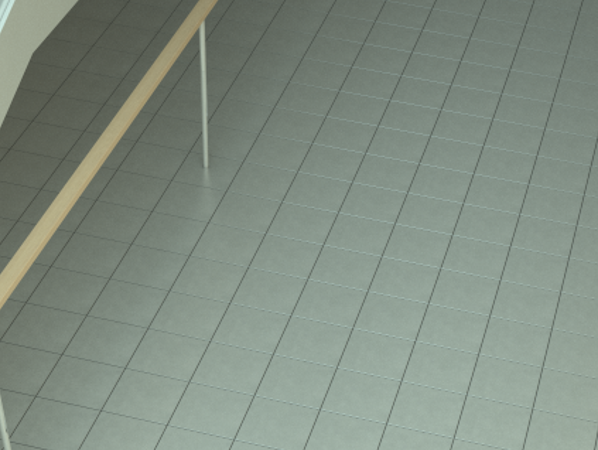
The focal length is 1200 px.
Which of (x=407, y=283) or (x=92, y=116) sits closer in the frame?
(x=407, y=283)

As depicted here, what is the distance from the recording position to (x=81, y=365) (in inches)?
235

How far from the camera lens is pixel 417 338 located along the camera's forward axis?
6.25 metres

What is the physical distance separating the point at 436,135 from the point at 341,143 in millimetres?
588

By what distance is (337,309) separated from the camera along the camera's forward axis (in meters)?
6.42

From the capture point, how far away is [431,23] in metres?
9.10

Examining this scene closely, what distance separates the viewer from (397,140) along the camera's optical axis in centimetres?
782

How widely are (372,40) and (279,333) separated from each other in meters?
3.14

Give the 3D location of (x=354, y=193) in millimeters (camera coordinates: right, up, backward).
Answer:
(312, 159, -7332)

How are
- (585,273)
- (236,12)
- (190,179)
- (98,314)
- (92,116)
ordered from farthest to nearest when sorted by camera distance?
(236,12) → (92,116) → (190,179) → (585,273) → (98,314)

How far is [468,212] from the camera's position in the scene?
23.7ft

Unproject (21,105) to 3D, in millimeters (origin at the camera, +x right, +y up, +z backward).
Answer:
(-1645, 645, -7971)

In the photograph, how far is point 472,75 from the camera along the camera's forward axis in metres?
8.52

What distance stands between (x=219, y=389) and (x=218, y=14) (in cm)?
379

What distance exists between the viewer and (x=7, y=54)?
512 cm

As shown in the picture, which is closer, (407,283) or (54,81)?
(407,283)

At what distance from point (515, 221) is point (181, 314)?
203 centimetres

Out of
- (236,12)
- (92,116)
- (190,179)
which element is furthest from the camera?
(236,12)

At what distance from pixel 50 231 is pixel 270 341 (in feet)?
4.36

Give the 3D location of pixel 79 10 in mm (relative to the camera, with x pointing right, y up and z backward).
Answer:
(-1432, 1292, -9015)

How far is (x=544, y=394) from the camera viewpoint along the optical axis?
592 cm

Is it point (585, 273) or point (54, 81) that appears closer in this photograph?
point (585, 273)

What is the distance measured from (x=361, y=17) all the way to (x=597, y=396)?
12.9ft
